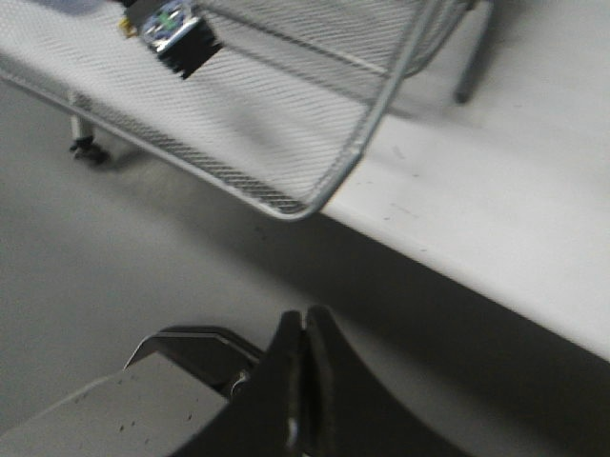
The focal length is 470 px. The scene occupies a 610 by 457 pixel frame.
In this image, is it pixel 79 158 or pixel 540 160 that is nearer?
pixel 540 160

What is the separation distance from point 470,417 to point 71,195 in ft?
3.736

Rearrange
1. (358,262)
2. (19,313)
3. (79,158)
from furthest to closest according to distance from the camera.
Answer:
(79,158) > (19,313) > (358,262)

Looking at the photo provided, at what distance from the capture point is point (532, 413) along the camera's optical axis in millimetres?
926

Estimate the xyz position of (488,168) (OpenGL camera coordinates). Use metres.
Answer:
(0.125, 0.033, -0.317)

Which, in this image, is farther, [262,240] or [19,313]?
[19,313]

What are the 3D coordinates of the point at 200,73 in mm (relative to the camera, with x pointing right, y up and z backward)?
(-84, 119, -390)

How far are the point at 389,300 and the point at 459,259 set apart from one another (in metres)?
0.769

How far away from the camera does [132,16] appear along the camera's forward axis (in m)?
0.256

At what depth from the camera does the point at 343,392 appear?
7.5 cm

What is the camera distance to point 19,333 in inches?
48.23

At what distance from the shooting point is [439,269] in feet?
1.007

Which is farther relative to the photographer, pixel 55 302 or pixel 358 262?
pixel 55 302

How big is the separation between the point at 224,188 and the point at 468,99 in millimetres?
190

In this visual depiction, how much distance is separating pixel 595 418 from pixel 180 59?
39.66 inches

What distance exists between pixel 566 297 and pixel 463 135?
12.2cm

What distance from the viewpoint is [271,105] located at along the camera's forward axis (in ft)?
1.190

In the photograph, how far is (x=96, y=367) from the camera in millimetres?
1152

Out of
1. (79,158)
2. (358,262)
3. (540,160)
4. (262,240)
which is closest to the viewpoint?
(540,160)

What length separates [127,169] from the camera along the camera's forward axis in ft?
4.258

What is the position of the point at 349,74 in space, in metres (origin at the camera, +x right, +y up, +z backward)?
(0.036, 0.109, -0.358)

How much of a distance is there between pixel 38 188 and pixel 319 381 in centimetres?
145.9

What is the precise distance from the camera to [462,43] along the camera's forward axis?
0.348 meters
